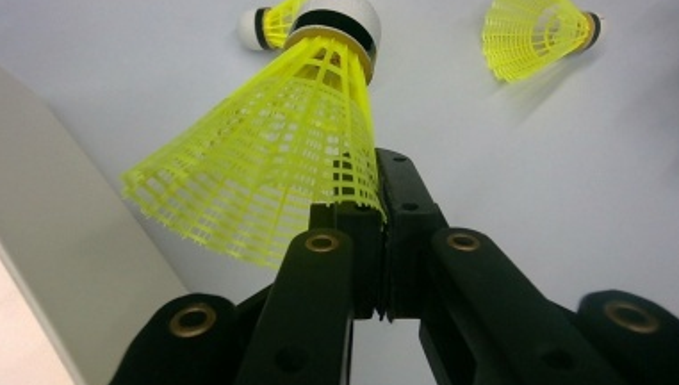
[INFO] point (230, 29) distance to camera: 0.284m.
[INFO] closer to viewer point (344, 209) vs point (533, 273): Point (344, 209).
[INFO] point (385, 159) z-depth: 0.119m.
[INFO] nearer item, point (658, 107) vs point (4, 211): Point (4, 211).
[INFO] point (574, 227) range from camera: 0.254m.
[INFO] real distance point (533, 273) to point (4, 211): 0.261m.
